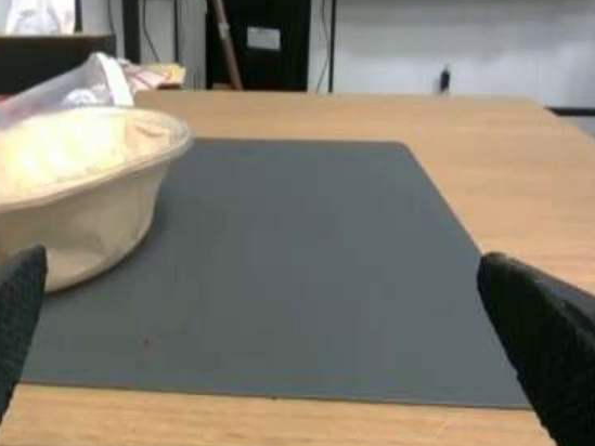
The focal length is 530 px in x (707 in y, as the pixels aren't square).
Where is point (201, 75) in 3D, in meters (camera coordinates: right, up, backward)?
(-0.511, 0.574, -2.712)

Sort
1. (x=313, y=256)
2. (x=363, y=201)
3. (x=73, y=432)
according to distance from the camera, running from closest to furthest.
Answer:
1. (x=73, y=432)
2. (x=313, y=256)
3. (x=363, y=201)

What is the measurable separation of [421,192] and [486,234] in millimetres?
84

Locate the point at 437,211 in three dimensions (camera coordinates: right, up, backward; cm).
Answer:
(11.7, 0.6, -47.8)

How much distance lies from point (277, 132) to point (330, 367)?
39.7 cm

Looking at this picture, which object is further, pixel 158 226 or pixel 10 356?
pixel 158 226

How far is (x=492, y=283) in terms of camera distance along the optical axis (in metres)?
0.119

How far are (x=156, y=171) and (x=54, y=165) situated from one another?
11.3 centimetres

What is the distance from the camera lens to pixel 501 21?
9.531 ft

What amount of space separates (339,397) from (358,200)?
0.765 feet

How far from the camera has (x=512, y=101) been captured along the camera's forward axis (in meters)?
0.841

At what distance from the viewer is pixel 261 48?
8.968 ft

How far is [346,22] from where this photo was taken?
2829mm

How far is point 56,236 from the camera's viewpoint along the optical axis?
1.001 feet

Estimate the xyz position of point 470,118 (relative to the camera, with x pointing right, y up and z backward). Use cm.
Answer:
(22.6, 10.4, -75.1)

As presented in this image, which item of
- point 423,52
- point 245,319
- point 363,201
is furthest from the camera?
point 423,52

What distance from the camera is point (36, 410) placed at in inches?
9.77

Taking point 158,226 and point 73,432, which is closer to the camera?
point 73,432

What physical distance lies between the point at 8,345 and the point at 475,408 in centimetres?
24.0

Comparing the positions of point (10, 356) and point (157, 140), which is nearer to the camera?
point (10, 356)

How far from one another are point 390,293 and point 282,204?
14.8 cm

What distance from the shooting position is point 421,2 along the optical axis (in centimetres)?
283.7

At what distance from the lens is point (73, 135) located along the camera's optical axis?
0.416 metres
